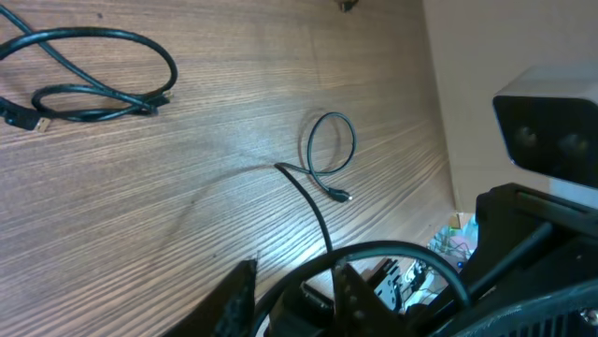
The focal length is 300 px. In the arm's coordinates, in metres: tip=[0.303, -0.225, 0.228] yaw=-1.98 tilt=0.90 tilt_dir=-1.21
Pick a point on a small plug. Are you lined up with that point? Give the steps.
Small plug: pixel (339, 195)
Spot straight below the gripper: (116, 228)
Error right in the image ~ 0.320 m
Error up in the image ~ 0.042 m
Image right, in the arm's axes = (cos(yaw), sin(yaw)) = (cos(-1.98), sin(-1.98)) = (-0.398, -0.917)
Image up, in the arm's axes = (-sin(yaw), cos(yaw)) = (0.917, -0.398)
Move = error right * image right + error up * image up = 0.320 * (-0.398, -0.917) + 0.042 * (0.917, -0.398) = (-0.089, -0.310) m
New position = tip + move = (0.303, -0.225) + (-0.089, -0.310) = (0.214, -0.535) m
Length of the move = sqrt((-0.089)**2 + (-0.310)**2) = 0.323 m
Lined up (within 0.02 m)? 0.323 >= 0.02, so no
